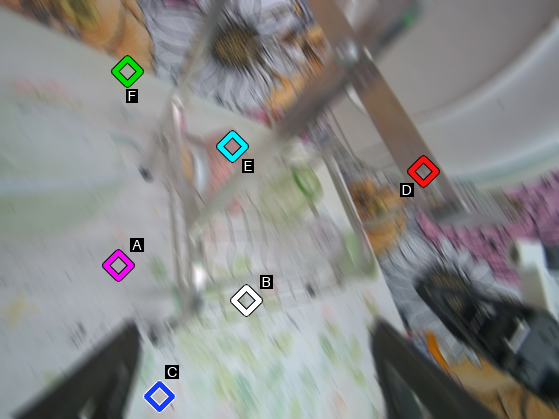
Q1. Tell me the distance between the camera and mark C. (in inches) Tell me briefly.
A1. About 10.3 inches.

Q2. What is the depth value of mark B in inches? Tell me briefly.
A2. 15.5 inches or so.

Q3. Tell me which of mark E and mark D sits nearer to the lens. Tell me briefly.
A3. Mark D, it seems.

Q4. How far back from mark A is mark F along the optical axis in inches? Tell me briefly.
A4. 5.7 inches more distance.

